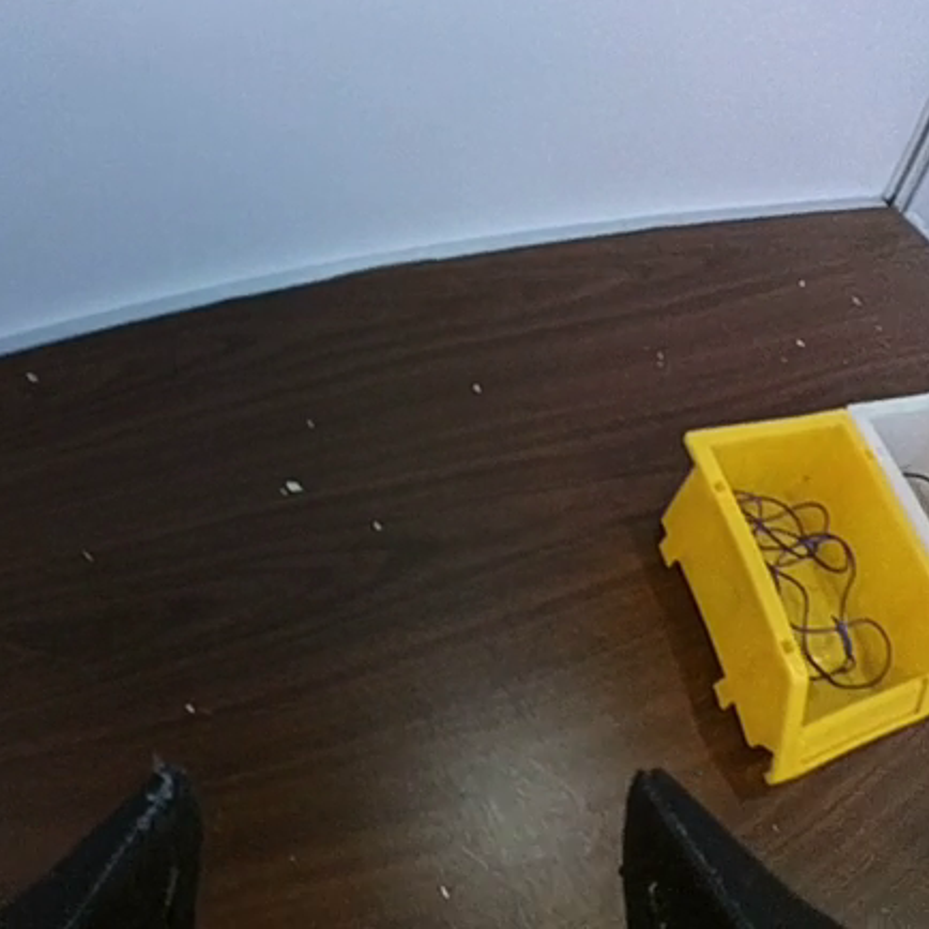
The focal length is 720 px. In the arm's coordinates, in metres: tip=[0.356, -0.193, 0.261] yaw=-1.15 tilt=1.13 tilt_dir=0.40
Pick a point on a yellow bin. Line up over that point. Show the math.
Yellow bin: at (801, 459)
Spot straight below the gripper: (386, 904)
Offset right in the picture ≈ 0.239 m
Offset up in the picture ≈ 0.220 m
Picture right, in the arm's axes = (cos(yaw), sin(yaw)) = (cos(-1.15), sin(-1.15)) = (0.408, -0.913)
Picture up, in the arm's axes = (-sin(yaw), cos(yaw)) = (0.913, 0.408)
Move = offset right * picture right + offset up * picture up = 0.239 * (0.408, -0.913) + 0.220 * (0.913, 0.408) = (0.298, -0.128) m
Goal = tip + move = (0.356, -0.193) + (0.298, -0.128) = (0.654, -0.321) m
Length of the move = sqrt(0.298^2 + (-0.128)^2) = 0.324 m
Lined up before moving (within 0.02 m)? 0.324 >= 0.02, so no
